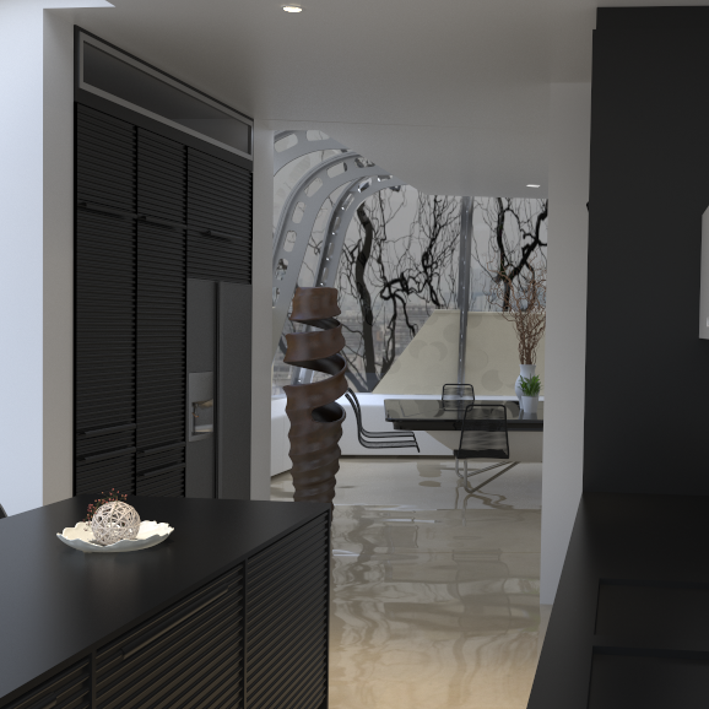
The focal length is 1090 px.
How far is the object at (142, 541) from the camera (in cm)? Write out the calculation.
Edges: (57, 534), (173, 531)
Real size ≈ 35.8 cm
Size in pixels = √((173 − 57)² + (534 − 531)²) = 116 px
Distance = focal length × real size / size in pixels = 1090 × 35.8 / 116 = 336.4 cm
